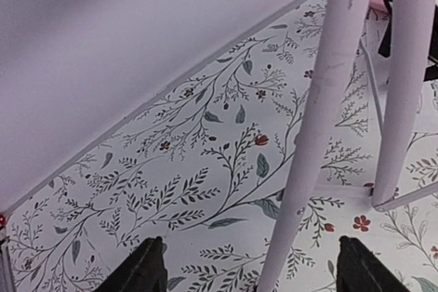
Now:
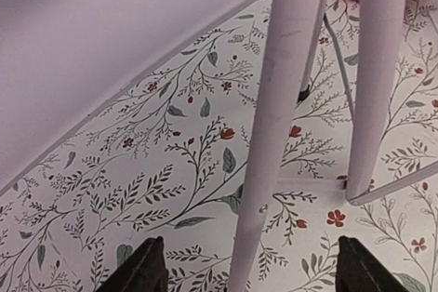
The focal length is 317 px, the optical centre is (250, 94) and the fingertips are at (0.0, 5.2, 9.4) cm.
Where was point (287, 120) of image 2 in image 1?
[327, 135]
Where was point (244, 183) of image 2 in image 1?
[285, 189]
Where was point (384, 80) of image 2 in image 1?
[412, 99]
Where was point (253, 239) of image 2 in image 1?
[286, 240]
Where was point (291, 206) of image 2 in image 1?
[320, 211]
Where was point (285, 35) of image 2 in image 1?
[331, 67]
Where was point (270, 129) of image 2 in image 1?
[312, 144]
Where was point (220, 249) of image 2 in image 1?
[252, 249]
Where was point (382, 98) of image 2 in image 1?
[410, 114]
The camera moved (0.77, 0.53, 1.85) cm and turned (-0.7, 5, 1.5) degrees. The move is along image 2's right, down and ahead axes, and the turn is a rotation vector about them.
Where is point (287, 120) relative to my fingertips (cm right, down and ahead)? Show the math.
Same point in image 1: (327, 135)
Lens distortion: too large to triangulate
Depth by eye ~ 10.4 cm
Right of the camera = (x - centre x) * depth / focal length = (287 - 250) * 10.4 / 317 = 1.2 cm
Down from the camera = (y - centre y) * depth / focal length = (120 - 94) * 10.4 / 317 = 0.9 cm
From the fingertips = (right, down, depth) - fingertips = (1.2, 0.9, 10.4) - (0.0, 5.2, 9.4) = (1.2, -4.3, 1.0) cm
If I closed now, would that point be between the fingertips? no
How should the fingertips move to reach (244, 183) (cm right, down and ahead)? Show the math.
Same point in image 1: (285, 189)
Lens distortion: too large to triangulate
Depth by eye ~ 12.7 cm
Right of the camera = (x - centre x) * depth / focal length = (244 - 250) * 12.7 / 317 = -0.2 cm
Down from the camera = (y - centre y) * depth / focal length = (183 - 94) * 12.7 / 317 = 3.6 cm
From the fingertips = (right, down, depth) - fingertips = (-0.2, 3.6, 12.7) - (0.0, 5.2, 9.4) = (-0.2, -1.6, 3.3) cm
If I closed now, would that point be between the fingertips? no
